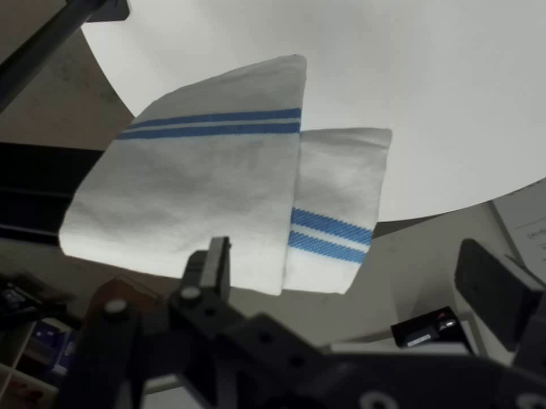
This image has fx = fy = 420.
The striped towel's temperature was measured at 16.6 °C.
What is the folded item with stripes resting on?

It is lying partly on a white surface with a curved edge and hangs over that edge.

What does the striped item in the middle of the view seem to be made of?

Woven fabric, possibly cotton

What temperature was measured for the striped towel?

The striped towel was measured at 16.6 °C.

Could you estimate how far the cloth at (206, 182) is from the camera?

27 cm.

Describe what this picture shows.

A camera view past dark gripper parts shows a folded white towel with blue stripes lying over the curved edge of a white surface.

